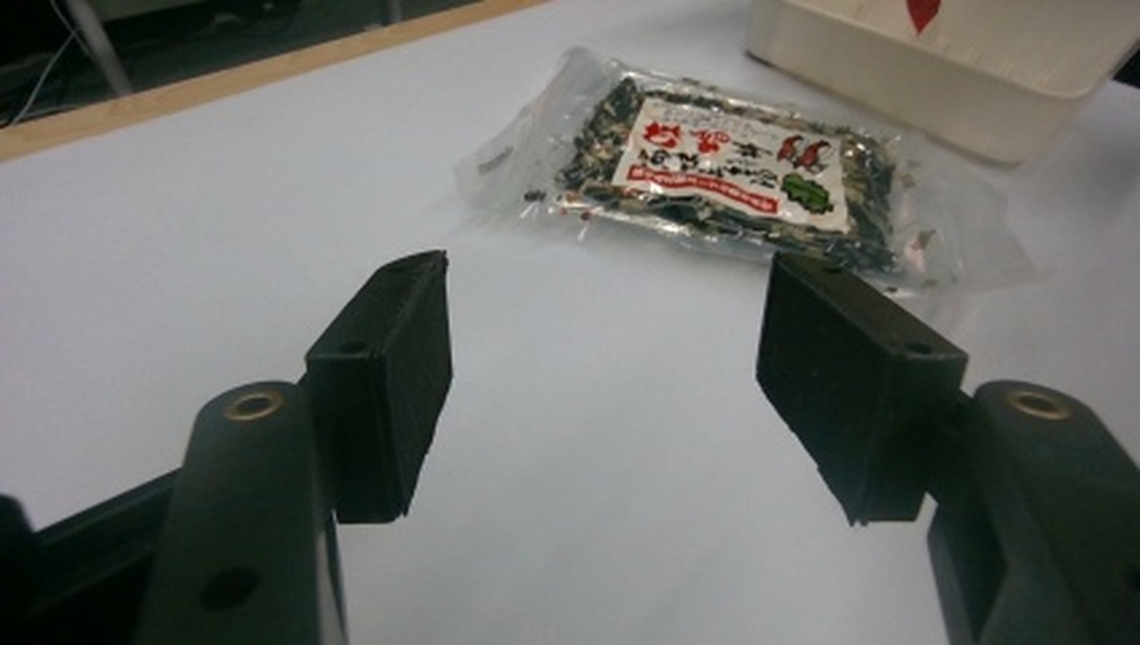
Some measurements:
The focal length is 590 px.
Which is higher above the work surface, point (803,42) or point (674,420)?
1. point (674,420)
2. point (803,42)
2
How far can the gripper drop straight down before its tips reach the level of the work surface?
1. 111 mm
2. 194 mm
1
